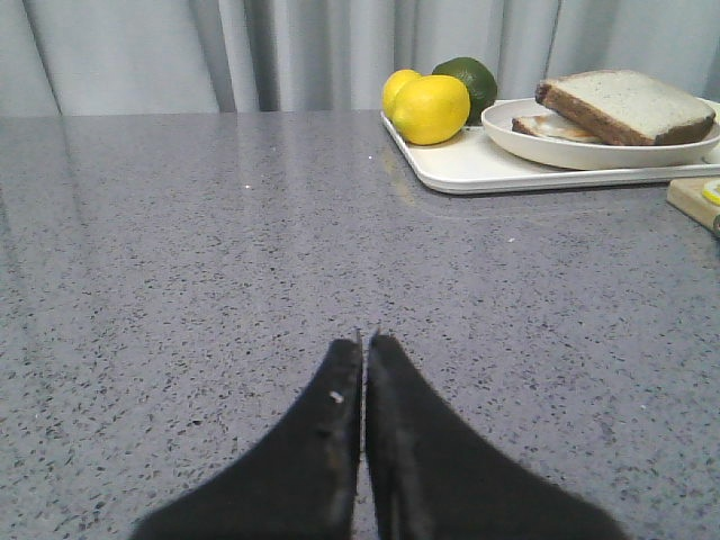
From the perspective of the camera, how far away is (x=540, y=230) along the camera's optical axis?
0.351 meters

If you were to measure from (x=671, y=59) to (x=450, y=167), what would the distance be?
0.440m

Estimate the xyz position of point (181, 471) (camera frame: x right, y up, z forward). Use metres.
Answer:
(-0.061, -0.077, 0.188)

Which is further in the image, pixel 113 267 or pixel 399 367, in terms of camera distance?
pixel 113 267

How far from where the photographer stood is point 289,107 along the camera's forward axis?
2.295 feet

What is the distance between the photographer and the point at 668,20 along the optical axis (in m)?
0.700

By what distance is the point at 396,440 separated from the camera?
8.0 centimetres

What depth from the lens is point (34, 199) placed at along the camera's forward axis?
0.430 meters

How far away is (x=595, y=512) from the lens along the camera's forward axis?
0.201ft

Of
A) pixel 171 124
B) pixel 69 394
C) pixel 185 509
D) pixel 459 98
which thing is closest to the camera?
pixel 185 509

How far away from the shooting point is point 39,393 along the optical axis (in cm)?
22.6

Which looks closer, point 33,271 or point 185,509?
point 185,509

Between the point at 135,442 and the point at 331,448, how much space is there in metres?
0.153

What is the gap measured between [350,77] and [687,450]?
23.36 inches

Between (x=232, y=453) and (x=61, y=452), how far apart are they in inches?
2.41

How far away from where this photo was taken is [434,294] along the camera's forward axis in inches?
11.09

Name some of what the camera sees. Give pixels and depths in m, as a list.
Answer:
- sandwich [613, 110]: 0.446 m

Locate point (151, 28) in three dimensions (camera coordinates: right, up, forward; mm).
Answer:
(-239, 247, 635)
